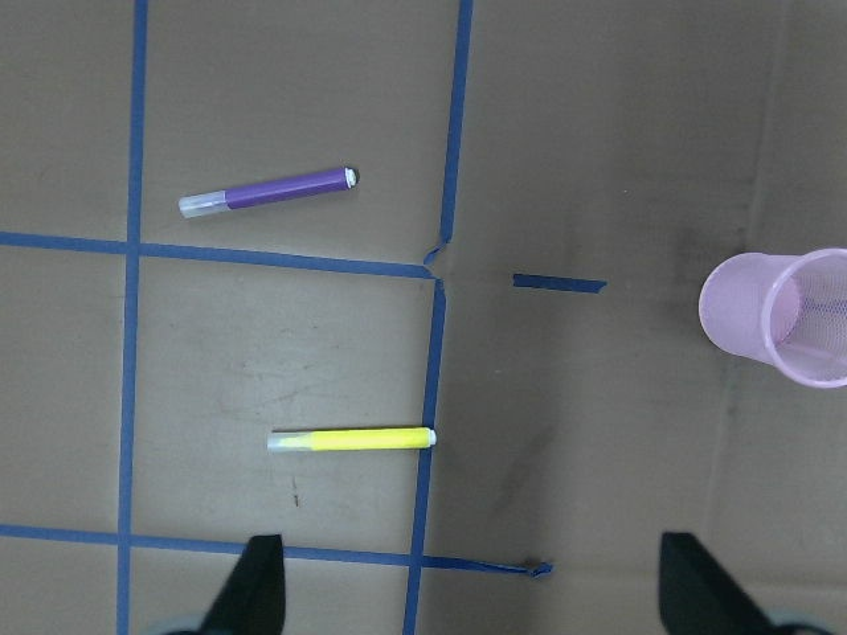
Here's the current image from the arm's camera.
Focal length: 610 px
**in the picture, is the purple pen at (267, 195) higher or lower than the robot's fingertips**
Higher

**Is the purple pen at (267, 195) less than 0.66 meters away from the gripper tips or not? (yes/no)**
Yes

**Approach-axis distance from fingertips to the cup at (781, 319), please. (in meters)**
0.318 meters

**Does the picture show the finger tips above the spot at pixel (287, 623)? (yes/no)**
Yes

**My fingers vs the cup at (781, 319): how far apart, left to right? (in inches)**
Right: 10.4 inches

